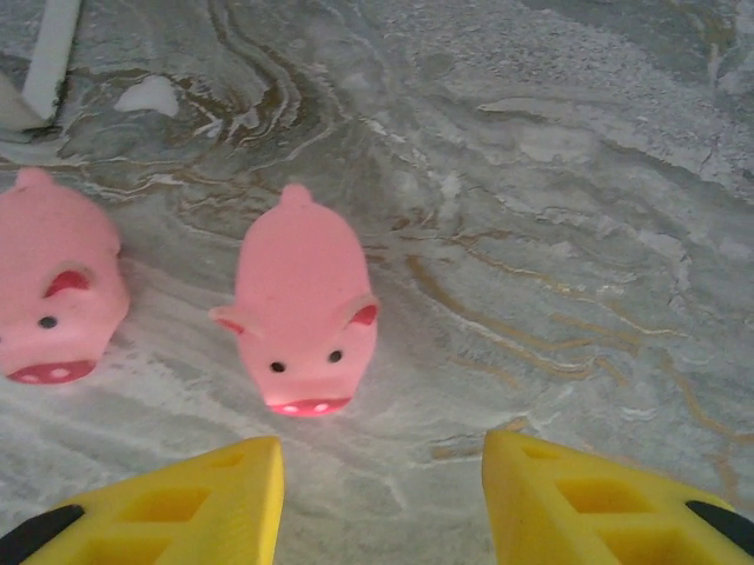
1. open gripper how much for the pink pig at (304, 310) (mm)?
33 mm
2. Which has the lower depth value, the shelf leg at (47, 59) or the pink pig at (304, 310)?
the pink pig
